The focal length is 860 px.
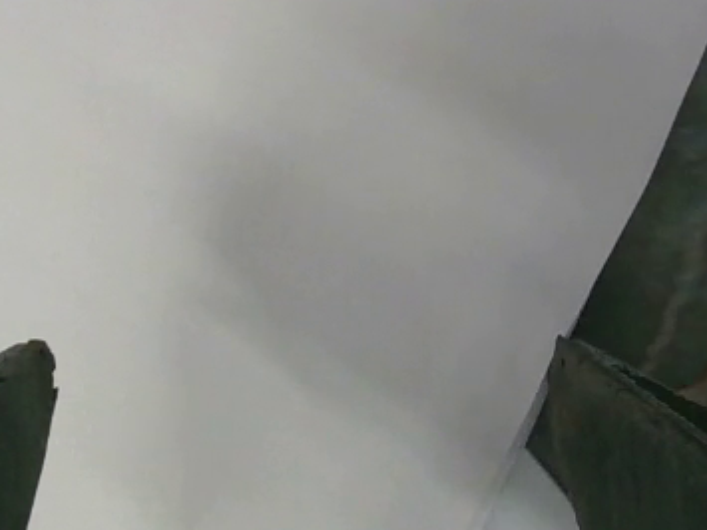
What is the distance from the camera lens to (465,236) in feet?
0.526

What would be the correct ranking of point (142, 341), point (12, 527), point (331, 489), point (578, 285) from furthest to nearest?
point (142, 341)
point (331, 489)
point (578, 285)
point (12, 527)

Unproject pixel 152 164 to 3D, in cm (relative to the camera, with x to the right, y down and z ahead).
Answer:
(-4.6, -2.3, 19.4)

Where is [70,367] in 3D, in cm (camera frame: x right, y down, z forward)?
(-7.1, 2.6, 21.2)

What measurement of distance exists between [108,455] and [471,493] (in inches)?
3.68

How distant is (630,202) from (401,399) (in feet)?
0.186

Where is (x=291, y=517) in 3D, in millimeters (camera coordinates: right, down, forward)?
(-13, 54, 184)

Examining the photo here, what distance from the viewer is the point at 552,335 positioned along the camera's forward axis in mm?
154

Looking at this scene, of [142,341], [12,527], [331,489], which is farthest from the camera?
[142,341]

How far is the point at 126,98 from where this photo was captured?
196mm

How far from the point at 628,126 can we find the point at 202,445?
11.3cm

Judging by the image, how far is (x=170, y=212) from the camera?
0.193m

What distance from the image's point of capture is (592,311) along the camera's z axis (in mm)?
150

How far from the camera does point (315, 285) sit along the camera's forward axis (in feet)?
0.578

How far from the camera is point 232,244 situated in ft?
0.608

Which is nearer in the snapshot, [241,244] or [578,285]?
[578,285]

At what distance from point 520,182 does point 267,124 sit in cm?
5.5

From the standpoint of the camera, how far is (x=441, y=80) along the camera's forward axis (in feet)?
0.524

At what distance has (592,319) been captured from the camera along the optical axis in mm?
151

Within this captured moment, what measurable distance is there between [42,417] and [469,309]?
7.8 cm

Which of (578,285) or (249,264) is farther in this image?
(249,264)

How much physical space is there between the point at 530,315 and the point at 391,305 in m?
0.028

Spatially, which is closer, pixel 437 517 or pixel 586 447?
pixel 586 447
